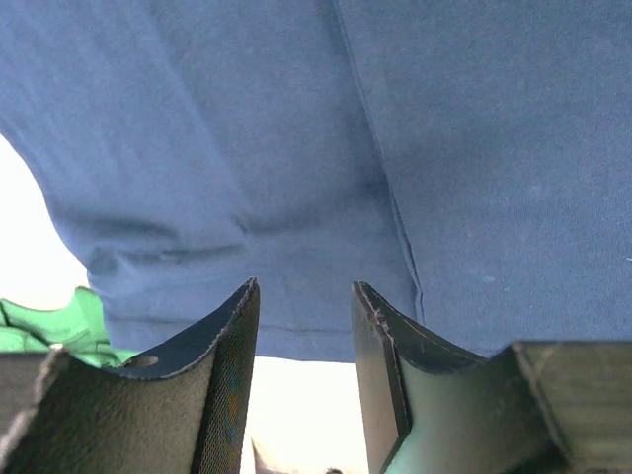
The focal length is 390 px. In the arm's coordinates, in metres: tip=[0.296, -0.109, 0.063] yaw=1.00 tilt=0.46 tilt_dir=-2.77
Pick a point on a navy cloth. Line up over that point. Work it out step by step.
Navy cloth: pixel (431, 150)
Going straight down, the gripper lands at: (347, 222)
Error right in the image: about 0.032 m
Error up in the image: about 0.041 m
Image right, in the arm's axes = (cos(yaw), sin(yaw)) = (cos(1.00), sin(1.00)) = (0.540, 0.841)
Image up, in the arm's axes = (-sin(yaw), cos(yaw)) = (-0.841, 0.540)
Move = error right * image right + error up * image up = 0.032 * (0.540, 0.841) + 0.041 * (-0.841, 0.540) = (-0.017, 0.049) m
Target = tip + move = (0.296, -0.109) + (-0.017, 0.049) = (0.279, -0.060) m
Distance to move = sqrt((-0.017)^2 + 0.049^2) = 0.052 m
Lined up before the move (within 0.02 m)? 0.052 >= 0.02, so no
